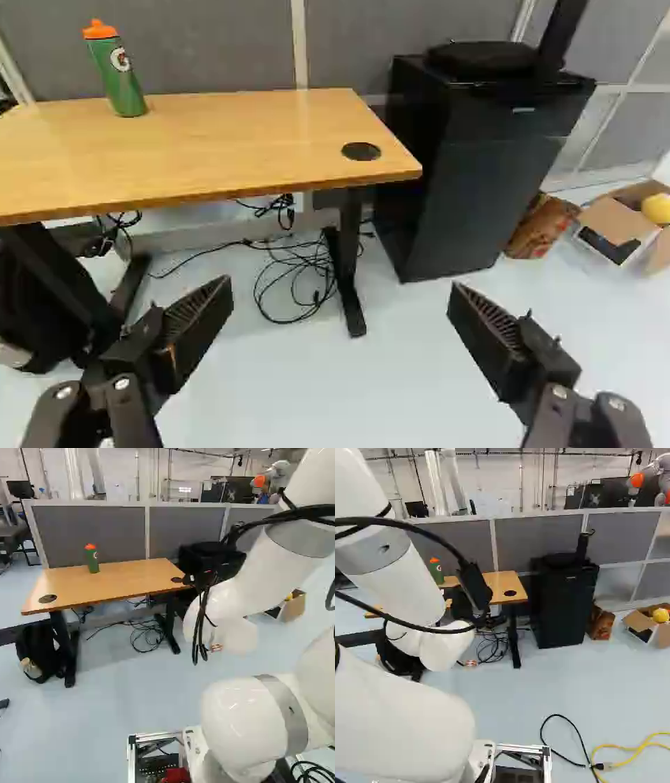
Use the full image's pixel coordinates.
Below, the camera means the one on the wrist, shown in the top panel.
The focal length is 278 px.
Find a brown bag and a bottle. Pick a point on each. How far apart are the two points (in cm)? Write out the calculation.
Brown bag: at (535, 225), depth ≈ 121.9 cm
Bottle: at (119, 76), depth ≈ 69.4 cm
Gap across the image ≈ 147.4 cm
Depth gap = 121.9 − 69.4 = 52.5 cm
Total distance = √(gap across the image² + depth gap²) = √(147.4² + 52.5²) = 156.5 cm
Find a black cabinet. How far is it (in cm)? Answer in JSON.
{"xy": [470, 154], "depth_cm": 83.0}
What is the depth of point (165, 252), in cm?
128.3
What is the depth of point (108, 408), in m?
0.095
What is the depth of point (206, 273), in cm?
121.6
